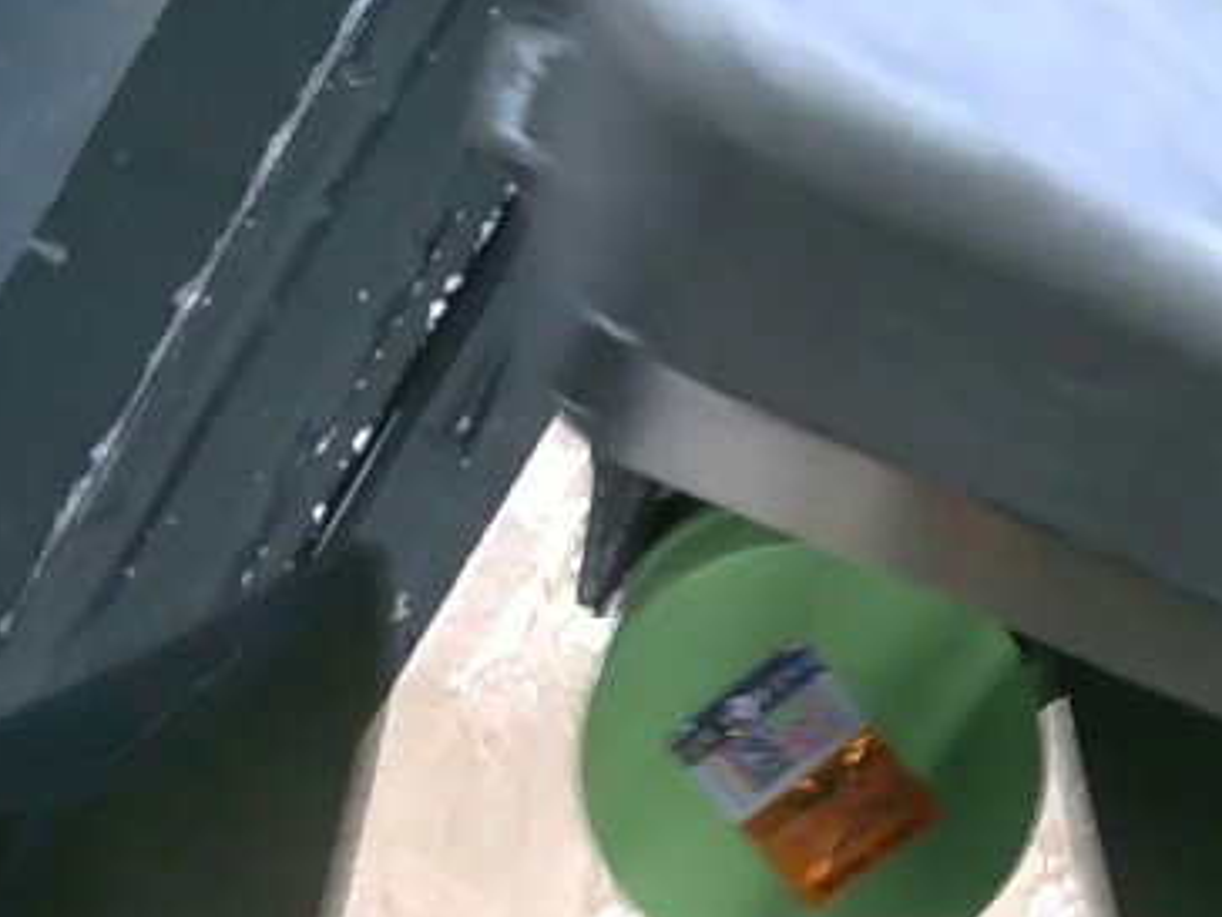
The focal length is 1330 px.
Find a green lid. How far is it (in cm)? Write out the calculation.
Position in the image: (740, 623)
Endpoints: (594, 690), (1022, 850)
Apparent span = √((1022 - 594)² + (850 - 690)²) = 457 px
Physical span ≈ 4.9 cm
Distance from the camera = focal length · physical span / apparent span = 1330 · 4.9 / 457 = 14.3 cm
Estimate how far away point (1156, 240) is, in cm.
3.7
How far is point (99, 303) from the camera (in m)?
0.36
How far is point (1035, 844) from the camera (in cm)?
35.0
